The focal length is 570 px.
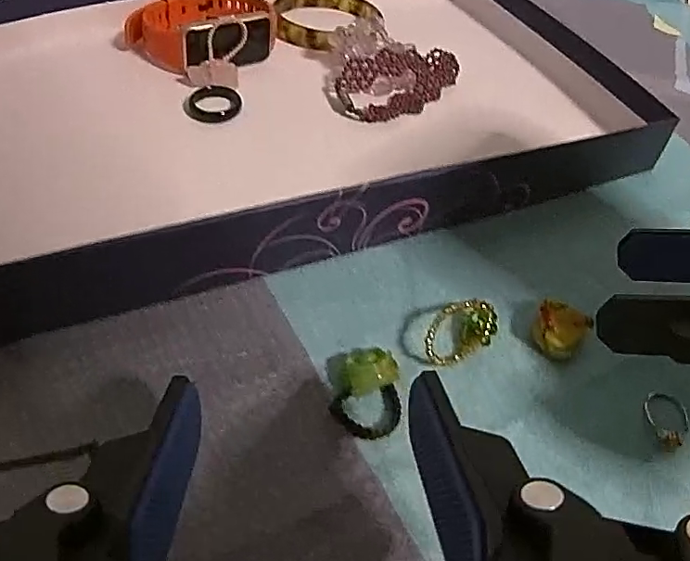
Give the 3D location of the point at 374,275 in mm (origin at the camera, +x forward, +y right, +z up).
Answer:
(183, 9, 1)

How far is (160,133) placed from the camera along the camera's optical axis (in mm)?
211

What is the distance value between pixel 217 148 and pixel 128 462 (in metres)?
0.15

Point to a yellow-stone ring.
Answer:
(559, 330)

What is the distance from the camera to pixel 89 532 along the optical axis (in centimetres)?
7.1

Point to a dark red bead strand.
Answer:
[396, 82]

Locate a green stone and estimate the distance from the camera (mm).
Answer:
(365, 382), 151 mm

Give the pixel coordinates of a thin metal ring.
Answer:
(664, 418)

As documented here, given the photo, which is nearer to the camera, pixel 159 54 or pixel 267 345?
pixel 267 345

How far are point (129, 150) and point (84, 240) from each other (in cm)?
4.8

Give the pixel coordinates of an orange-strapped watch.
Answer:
(198, 21)

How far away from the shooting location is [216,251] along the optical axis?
0.16 meters

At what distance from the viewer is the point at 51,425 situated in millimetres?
133

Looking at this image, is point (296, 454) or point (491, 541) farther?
point (296, 454)

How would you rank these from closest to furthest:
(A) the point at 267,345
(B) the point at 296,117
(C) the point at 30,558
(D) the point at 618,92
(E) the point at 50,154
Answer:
(C) the point at 30,558 < (A) the point at 267,345 < (E) the point at 50,154 < (B) the point at 296,117 < (D) the point at 618,92

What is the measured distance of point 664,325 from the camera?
14.2 centimetres

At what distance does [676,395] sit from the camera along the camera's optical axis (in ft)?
0.55

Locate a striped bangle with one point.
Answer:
(327, 10)

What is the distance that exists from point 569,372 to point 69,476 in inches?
5.81

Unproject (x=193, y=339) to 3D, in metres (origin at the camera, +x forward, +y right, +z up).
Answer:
(0.158, -0.043, -0.017)

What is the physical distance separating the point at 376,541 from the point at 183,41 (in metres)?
0.21

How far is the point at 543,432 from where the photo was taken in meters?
0.15

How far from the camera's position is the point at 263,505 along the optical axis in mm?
131
